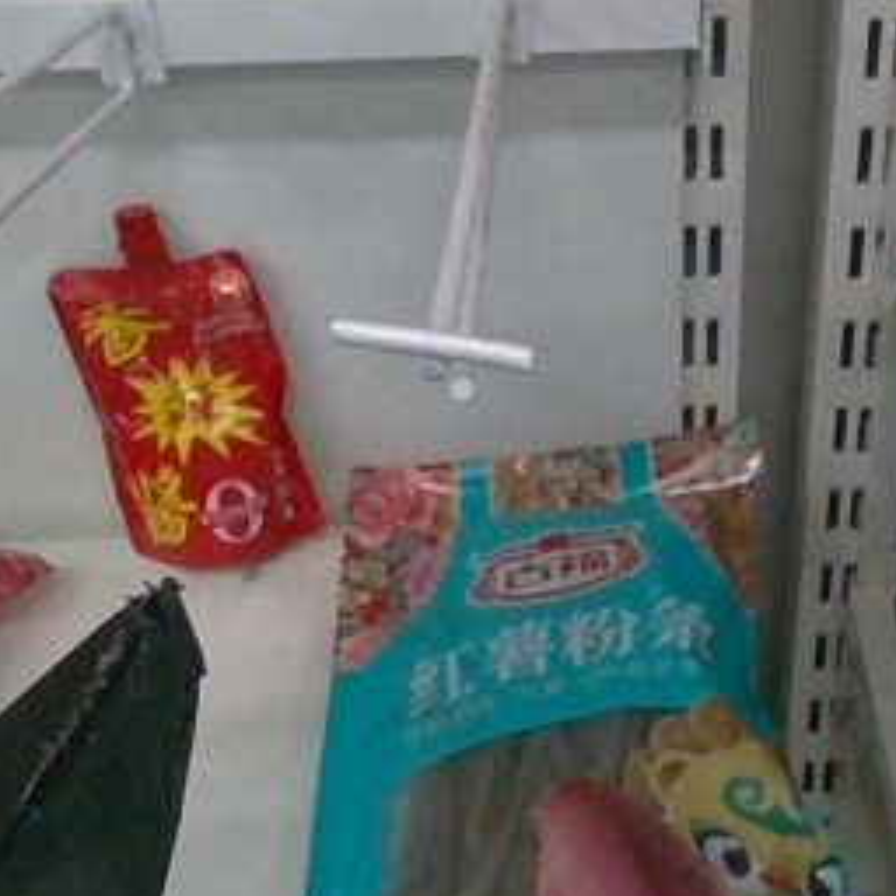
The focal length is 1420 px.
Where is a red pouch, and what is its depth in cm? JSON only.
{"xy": [173, 344], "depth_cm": 62.6}
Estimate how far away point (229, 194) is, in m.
0.605
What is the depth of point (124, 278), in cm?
61.2
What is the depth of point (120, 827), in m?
0.086
